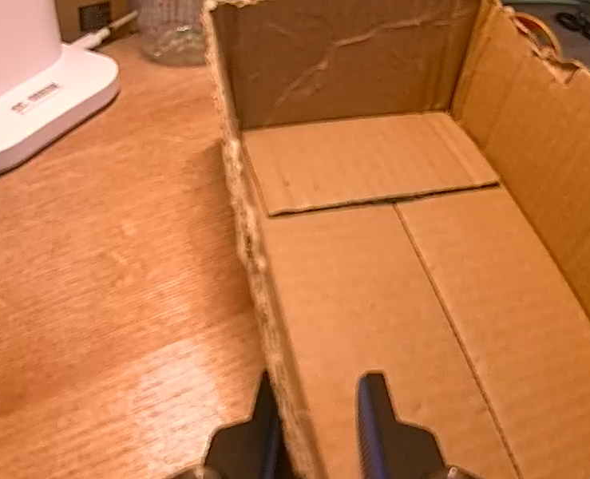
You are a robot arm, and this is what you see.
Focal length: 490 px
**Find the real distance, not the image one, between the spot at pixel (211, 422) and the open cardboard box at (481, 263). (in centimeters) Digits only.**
11.1

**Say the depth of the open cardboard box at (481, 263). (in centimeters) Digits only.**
17.3

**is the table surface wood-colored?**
Yes, the table has a brown wood-look surface.

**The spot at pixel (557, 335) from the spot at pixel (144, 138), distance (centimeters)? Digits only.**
18.9

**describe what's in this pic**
A gripper with two dark fingers straddles the side wall of an empty, rough-edged cardboard box on a wooden table, with a white object and a clear glass-like container in the background.

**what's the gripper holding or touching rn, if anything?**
Not holding anything; one finger is at the box's side wall.

